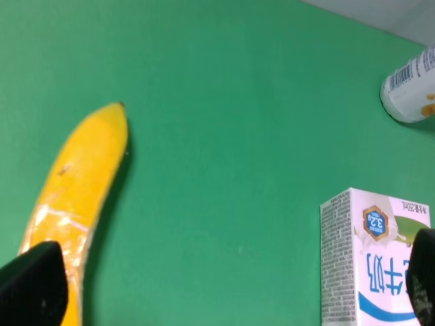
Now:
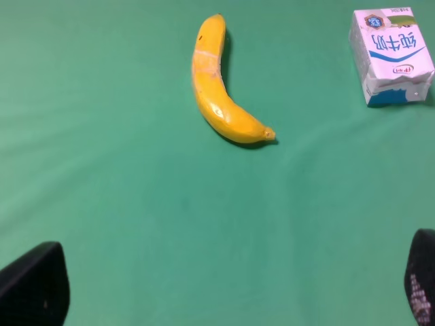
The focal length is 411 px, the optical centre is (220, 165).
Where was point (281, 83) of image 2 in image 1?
[197, 279]
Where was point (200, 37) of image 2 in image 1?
[65, 169]
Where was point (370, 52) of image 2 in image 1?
[360, 297]
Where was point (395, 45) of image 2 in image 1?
[396, 281]
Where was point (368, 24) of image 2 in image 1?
[366, 225]
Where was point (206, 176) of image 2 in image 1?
out of view
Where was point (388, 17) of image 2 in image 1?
[396, 218]
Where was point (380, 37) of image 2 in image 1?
[378, 259]
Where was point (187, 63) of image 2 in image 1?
[27, 195]
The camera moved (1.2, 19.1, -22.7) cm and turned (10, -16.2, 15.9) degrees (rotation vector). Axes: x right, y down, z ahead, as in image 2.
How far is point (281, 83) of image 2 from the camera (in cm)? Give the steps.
Same point in image 1: (197, 279)
Lens distortion: small
Without the rotation = (197, 279) rotated by (-10, 16.2, -15.9) degrees = (363, 352)
Disparity in y = 352 - 83 = 269 px
Pixels from centre = 352 - 165 = 187 px
Depth = (focal length × move down - pixels from centre × move ahead) / disparity = (411 × 19.1 - 187 × (-22.7)) / 269 = (7850.1 - (-4244.9)) / 269 = 12095 / 269 = 45.0 cm
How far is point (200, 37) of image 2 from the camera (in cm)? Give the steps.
Same point in image 1: (65, 169)
Lens distortion: small
Without the rotation = (65, 169) rotated by (-10, 16.2, -15.9) degrees = (201, 264)
Disparity in y = 264 - 37 = 227 px
Pixels from centre = 264 - 165 = 99 px
Depth = (focal length × move down - pixels from centre × move ahead) / disparity = (411 × 19.1 - 99 × (-22.7)) / 227 = (7850.1 - (-2247.3)) / 227 = 10097.4 / 227 = 44.5 cm
